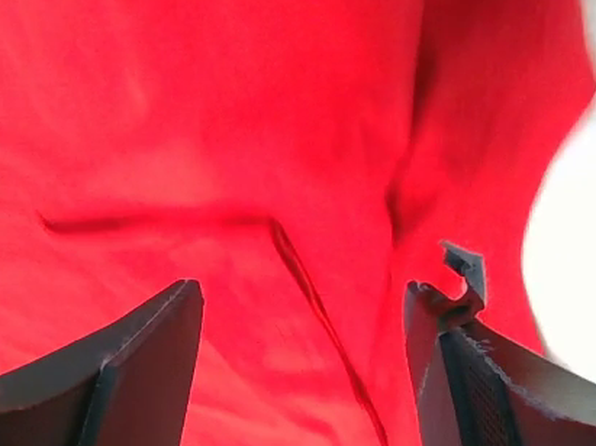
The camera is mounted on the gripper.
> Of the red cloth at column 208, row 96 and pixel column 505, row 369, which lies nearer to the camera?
Should be pixel column 505, row 369.
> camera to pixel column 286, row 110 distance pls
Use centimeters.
Somewhere near 20.6 cm.
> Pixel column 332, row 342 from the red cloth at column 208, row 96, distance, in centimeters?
Straight line: 12.4 cm.
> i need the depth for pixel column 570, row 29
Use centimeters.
It's roughly 15.6 cm from the lens.
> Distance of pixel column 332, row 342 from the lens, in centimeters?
Approximately 26.2 cm.
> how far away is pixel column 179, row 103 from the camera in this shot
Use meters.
About 0.225 m from the camera.
